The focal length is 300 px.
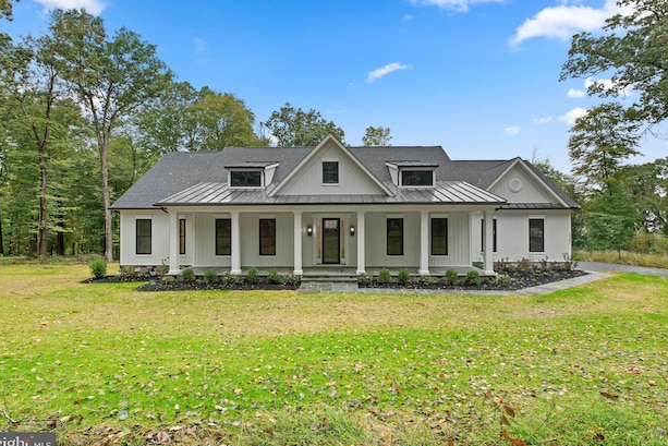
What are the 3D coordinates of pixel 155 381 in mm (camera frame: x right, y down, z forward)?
(-2429, 2146, 4088)

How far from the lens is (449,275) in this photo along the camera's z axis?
11991 mm

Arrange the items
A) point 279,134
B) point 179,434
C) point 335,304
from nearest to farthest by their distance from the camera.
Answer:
point 179,434 → point 335,304 → point 279,134

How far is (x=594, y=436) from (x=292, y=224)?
41.1ft

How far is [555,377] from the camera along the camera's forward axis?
435 cm

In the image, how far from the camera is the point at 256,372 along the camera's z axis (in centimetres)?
440

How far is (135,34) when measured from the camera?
2146 centimetres

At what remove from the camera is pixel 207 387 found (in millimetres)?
3906

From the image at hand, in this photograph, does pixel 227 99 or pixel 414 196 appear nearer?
pixel 414 196

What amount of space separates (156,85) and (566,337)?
27.5m

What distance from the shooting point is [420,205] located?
12.4m

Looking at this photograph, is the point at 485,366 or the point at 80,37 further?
the point at 80,37

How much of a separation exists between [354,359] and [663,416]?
11.8 ft

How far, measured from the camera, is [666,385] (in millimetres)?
4077

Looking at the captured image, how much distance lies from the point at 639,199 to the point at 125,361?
40.1m

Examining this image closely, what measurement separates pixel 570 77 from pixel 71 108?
32.0 m

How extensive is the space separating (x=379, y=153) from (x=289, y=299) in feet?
36.2

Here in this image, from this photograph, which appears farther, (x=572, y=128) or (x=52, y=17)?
(x=572, y=128)

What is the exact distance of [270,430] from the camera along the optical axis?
298cm

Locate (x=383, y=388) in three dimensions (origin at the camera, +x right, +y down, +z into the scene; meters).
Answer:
(0.64, 2.16, 3.97)

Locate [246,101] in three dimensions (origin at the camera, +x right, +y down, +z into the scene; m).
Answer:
(-9.56, -13.22, 33.24)

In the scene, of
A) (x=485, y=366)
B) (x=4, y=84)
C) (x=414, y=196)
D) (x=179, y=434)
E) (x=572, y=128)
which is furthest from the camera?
(x=572, y=128)

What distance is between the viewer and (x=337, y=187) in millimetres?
13448
